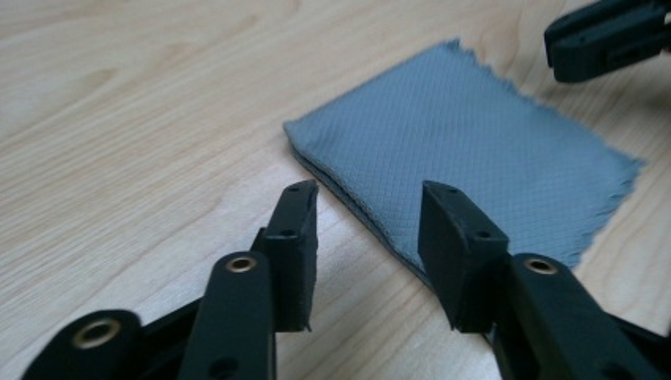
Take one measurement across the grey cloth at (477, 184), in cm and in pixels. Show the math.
Real size ≈ 12.3 cm
Edge pixels: (343, 97), (580, 251)
Apparent size = √((580 - 343)² + (251 - 97)²) = 283 px
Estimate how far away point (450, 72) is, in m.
0.189
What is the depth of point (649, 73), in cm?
21.6
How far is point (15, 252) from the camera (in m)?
0.114
